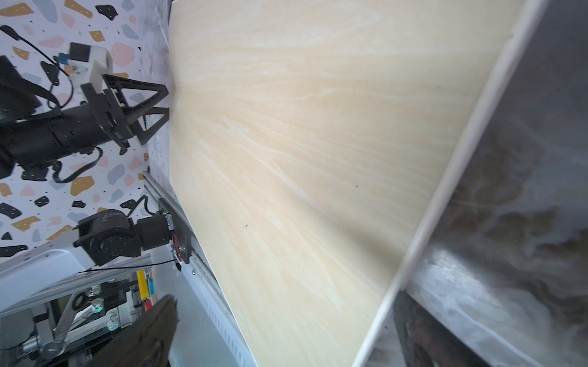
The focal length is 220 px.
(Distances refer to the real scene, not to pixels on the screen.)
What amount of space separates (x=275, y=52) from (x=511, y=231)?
6.60 inches

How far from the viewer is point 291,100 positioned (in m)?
0.155

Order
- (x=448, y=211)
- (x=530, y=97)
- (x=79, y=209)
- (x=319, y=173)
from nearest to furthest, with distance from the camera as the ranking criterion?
(x=530, y=97), (x=448, y=211), (x=319, y=173), (x=79, y=209)

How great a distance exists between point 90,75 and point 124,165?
0.418 metres

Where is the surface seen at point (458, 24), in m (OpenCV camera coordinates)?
(0.065, -0.059, 0.089)

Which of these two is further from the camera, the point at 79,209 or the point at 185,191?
the point at 79,209

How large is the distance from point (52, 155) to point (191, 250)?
9.62 inches

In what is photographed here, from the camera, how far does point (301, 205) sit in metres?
0.157

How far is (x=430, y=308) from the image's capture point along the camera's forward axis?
127 mm

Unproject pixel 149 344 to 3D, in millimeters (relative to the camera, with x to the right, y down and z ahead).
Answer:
(-51, 52, 75)

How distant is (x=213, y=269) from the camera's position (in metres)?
0.321

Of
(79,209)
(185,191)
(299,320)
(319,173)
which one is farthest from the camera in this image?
(79,209)

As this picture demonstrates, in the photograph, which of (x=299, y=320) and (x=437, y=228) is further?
(x=299, y=320)

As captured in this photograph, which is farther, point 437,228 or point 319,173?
point 319,173

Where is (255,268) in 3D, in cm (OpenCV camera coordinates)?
(-3.8, 7.8, 21.3)

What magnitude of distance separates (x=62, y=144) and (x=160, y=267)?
17.71 inches

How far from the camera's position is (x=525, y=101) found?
0.092 meters

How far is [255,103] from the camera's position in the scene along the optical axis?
0.618 ft

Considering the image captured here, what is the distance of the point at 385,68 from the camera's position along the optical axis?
10.6cm

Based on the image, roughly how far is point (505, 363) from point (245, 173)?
0.200 metres

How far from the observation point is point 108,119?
0.946 feet

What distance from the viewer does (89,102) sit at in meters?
0.280

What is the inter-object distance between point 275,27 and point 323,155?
0.098 meters
